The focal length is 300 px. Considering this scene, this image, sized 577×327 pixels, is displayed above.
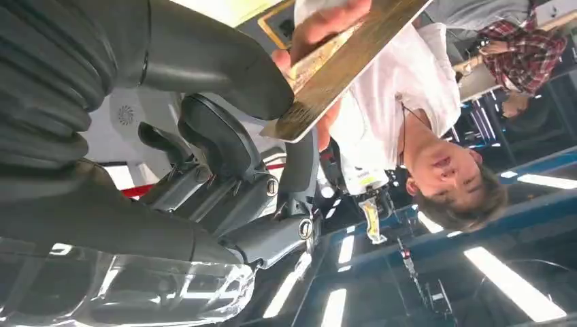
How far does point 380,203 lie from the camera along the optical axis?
215.3 cm

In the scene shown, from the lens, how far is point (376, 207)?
82.50 inches

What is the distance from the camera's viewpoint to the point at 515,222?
3.49 m

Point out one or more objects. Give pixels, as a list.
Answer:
- card [347, 61]

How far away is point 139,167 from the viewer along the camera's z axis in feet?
12.00

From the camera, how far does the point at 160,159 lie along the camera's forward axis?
1300mm

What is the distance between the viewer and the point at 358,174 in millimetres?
2017

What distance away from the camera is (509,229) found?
11.579 feet
